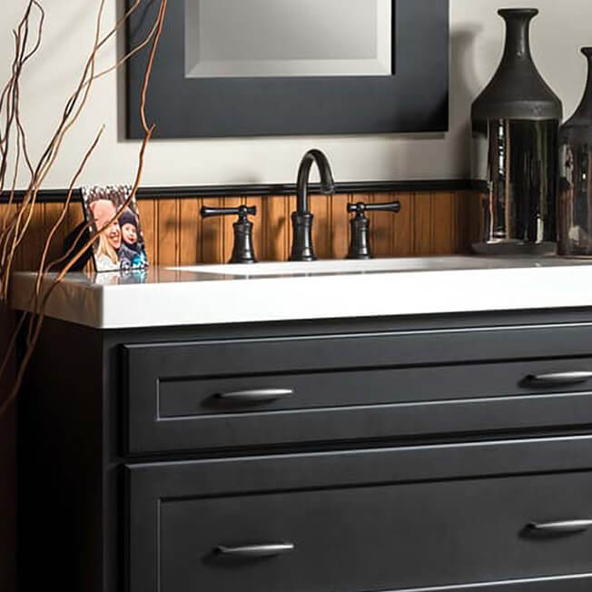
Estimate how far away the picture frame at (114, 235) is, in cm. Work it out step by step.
Endpoints: (106, 186), (122, 271)
Actual span ≈ 15.1 cm
Span in pixels = √((122 − 106)² + (271 − 186)²) = 86 px
Focal length ≈ 2260 px
Distance from the camera = focal length × actual span / span in pixels = 2260 × 15.1 / 86 = 396.8 cm
